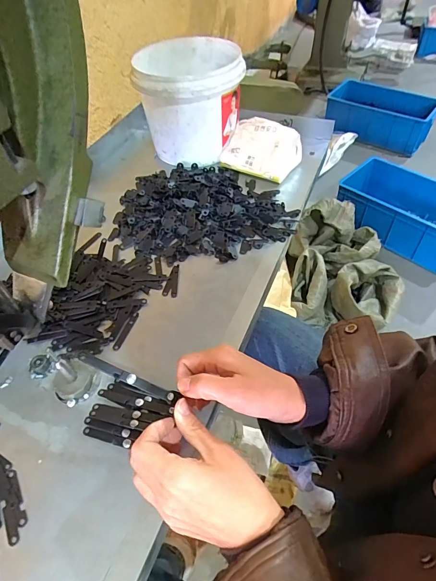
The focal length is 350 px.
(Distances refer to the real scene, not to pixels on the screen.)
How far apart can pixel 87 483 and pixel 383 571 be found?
247mm

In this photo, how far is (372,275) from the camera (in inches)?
53.68

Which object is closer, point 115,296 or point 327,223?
point 115,296

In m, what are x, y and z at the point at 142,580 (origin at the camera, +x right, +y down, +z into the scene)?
(-0.063, 0.242, 0.295)

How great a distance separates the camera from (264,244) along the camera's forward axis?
51.3 centimetres

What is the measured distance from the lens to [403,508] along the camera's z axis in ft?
0.866

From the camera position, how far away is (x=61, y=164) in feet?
0.802

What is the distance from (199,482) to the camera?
0.244 metres

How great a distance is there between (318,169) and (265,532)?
1.860 ft

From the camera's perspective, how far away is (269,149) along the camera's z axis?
1.963 ft

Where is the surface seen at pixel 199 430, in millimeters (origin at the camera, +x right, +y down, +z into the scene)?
(-14, 109, 275)

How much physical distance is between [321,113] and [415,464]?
8.765 feet

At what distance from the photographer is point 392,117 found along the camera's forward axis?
2.083 meters

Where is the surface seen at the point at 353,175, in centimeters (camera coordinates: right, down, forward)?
(63.1, -53.5, 164.7)

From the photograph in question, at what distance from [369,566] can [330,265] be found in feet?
4.362

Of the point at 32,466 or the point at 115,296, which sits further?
the point at 115,296

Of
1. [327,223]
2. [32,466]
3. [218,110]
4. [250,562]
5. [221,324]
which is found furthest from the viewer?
[327,223]

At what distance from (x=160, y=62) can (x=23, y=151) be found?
20.39 inches

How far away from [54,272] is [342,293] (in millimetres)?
1110

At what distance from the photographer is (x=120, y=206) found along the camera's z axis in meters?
0.585

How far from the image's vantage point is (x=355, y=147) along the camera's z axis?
206.8 cm

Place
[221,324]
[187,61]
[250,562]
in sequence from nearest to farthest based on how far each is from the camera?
[250,562] → [221,324] → [187,61]
